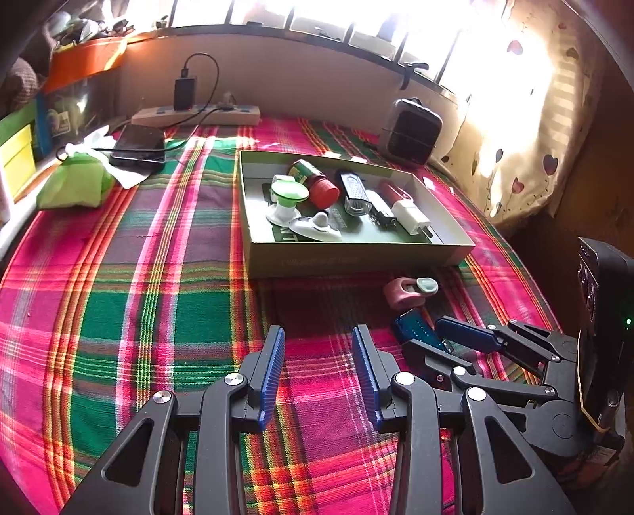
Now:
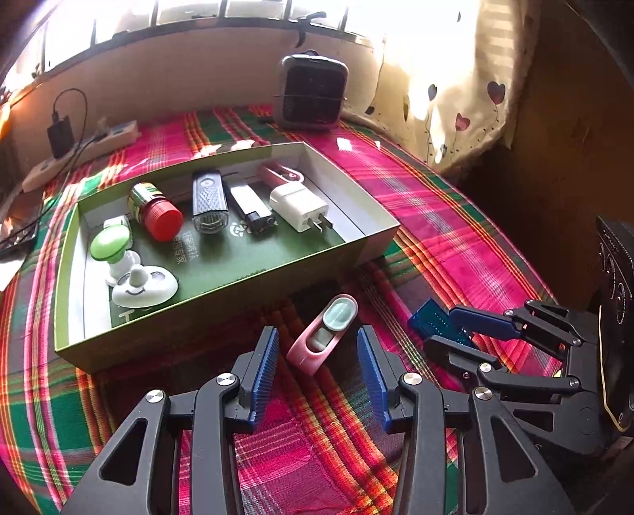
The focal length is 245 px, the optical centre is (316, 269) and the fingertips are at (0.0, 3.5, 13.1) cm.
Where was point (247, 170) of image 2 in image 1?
[371, 181]
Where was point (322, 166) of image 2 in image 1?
[425, 195]
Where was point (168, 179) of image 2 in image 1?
[319, 166]
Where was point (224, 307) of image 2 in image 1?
[377, 259]
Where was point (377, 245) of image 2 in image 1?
[459, 256]
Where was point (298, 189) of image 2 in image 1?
[412, 206]
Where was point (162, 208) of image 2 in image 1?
[329, 184]
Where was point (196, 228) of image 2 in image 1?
[344, 208]
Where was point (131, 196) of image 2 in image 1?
[296, 166]
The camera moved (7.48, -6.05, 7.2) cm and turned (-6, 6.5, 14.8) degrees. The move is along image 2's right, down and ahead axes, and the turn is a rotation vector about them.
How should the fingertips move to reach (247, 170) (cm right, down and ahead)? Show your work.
Same point in image 1: (371, 181)
Lens distortion: too large to triangulate
Estimated depth ≈ 22.8 cm
Right of the camera ≈ -7.1 cm
Down from the camera ≈ -10.1 cm
Offset = (right, down, depth) − fingertips = (-7.1, -10.1, 22.8) − (0.0, 3.5, 13.1) = (-7.1, -13.6, 9.7) cm
Would the fingertips close on that exact spot? no
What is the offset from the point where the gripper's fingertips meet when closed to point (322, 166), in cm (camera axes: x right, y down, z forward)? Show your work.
Same point in image 1: (425, 195)
Lens distortion: too large to triangulate
Estimated depth ≈ 22.9 cm
Right of the camera ≈ 0.6 cm
Down from the camera ≈ -10.3 cm
Offset = (right, down, depth) − fingertips = (0.6, -10.3, 22.9) − (0.0, 3.5, 13.1) = (0.6, -13.8, 9.8) cm
Would the fingertips close on that exact spot? no
